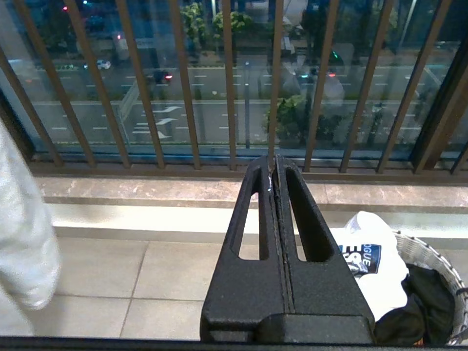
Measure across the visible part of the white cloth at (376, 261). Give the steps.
Actual span ~ 25.3 cm
Edge pixels: (354, 216), (399, 307)
Span in the image = sqrt((399 - 354)**2 + (307 - 216)**2) = 102 px
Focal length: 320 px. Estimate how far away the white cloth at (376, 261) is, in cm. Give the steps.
Depth = focal length * actual span / span in the image = 320 * 25.3 / 102 = 79.4 cm
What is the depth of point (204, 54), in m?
0.848
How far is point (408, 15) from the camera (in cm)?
76.4
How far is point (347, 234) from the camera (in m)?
0.850
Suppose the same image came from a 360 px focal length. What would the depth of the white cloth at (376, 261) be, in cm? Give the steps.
Depth = focal length * actual span / span in the image = 360 * 25.3 / 102 = 89.3 cm
